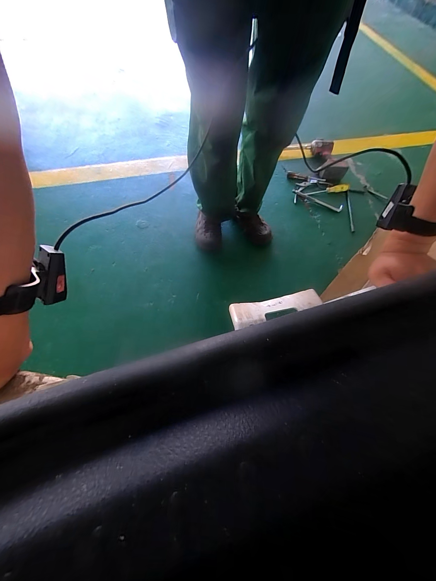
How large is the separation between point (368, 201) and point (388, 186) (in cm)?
13.6

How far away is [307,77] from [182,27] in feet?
1.009

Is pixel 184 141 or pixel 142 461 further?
pixel 184 141

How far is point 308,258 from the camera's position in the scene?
3.180 feet

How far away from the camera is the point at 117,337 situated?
0.760 metres

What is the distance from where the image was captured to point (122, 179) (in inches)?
43.86

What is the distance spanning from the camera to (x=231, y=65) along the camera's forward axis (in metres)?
0.481

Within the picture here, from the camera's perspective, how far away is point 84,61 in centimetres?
138.1

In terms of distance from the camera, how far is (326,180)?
1.135 metres

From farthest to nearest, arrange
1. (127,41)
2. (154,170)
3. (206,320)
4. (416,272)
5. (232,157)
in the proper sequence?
1. (127,41)
2. (154,170)
3. (206,320)
4. (232,157)
5. (416,272)

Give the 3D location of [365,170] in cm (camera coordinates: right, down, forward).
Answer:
(77.0, -62.5, 118.7)

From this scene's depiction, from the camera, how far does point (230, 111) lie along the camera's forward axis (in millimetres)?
547

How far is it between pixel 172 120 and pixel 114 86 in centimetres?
62.1

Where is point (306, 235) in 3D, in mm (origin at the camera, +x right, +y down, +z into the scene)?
(395, -247, 1014)

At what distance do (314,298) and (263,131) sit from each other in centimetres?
69.8

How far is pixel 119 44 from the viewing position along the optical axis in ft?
4.800

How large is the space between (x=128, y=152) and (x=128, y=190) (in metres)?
0.280

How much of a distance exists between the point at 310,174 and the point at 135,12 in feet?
5.204

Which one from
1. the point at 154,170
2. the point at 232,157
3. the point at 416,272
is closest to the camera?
the point at 416,272

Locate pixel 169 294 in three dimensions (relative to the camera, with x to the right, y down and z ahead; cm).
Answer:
(-18.0, 1.4, 84.6)

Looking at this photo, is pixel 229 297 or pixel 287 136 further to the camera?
pixel 229 297

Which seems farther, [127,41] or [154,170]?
[127,41]

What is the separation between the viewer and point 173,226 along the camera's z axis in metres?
0.994
